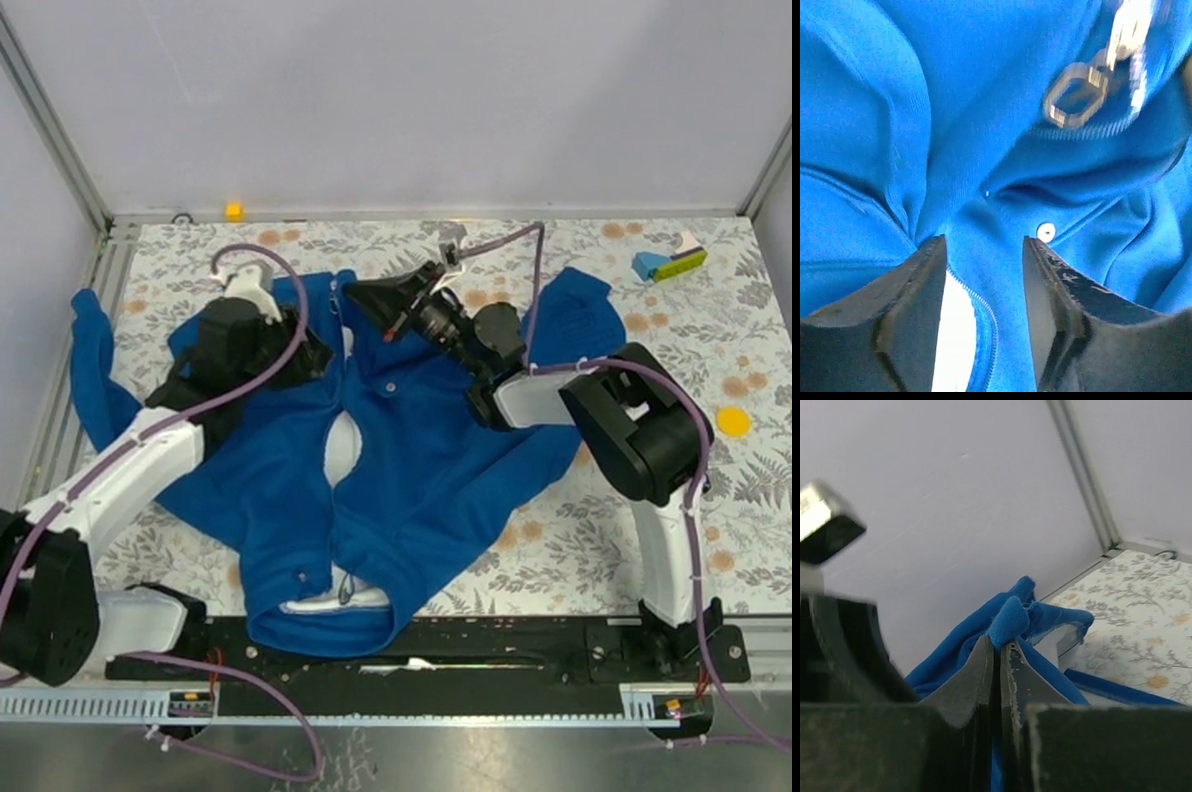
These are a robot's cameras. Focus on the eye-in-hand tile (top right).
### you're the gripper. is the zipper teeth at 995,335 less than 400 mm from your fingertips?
yes

